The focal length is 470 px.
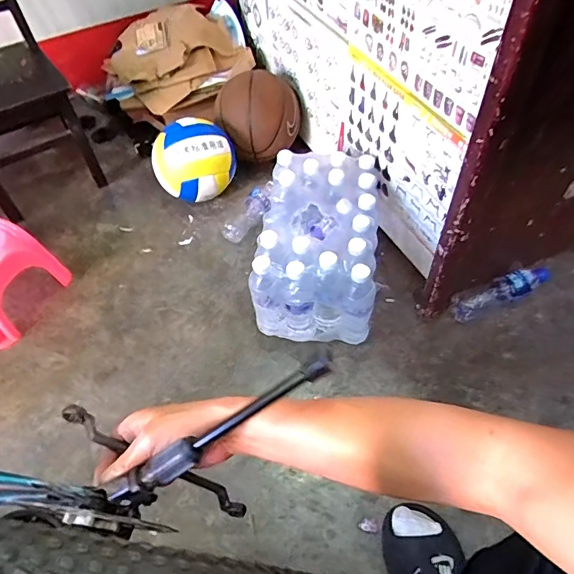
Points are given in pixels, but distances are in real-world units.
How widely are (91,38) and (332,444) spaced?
155.8 centimetres

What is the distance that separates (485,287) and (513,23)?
1.953 ft

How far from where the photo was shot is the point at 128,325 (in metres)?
1.04

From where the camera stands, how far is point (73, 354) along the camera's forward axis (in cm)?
100.8

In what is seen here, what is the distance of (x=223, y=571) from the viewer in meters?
0.25

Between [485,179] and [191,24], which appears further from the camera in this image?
[191,24]

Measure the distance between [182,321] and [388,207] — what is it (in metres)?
0.54

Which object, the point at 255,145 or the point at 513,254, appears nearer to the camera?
the point at 513,254

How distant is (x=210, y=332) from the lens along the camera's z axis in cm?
102.3

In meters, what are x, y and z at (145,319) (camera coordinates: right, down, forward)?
(-0.320, 0.074, 1.053)

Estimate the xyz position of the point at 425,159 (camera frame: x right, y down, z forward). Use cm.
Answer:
(25.6, -23.6, 86.0)

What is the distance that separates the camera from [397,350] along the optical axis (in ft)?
3.18

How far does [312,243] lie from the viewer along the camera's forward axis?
0.88 meters

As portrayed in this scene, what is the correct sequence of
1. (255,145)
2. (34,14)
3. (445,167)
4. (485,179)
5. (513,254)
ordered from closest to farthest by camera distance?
(485,179)
(445,167)
(513,254)
(255,145)
(34,14)

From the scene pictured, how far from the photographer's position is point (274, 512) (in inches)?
31.60

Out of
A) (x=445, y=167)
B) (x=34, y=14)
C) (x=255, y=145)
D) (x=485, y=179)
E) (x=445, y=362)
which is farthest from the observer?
(x=34, y=14)

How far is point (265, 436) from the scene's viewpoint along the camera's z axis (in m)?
0.43

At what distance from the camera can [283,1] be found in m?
1.13

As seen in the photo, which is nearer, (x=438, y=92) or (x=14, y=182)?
(x=438, y=92)

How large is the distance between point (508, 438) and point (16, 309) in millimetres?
1096

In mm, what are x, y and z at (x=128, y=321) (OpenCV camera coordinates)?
(-358, 79, 1050)

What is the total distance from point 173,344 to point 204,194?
0.40 metres

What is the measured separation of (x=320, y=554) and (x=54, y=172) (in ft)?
4.16
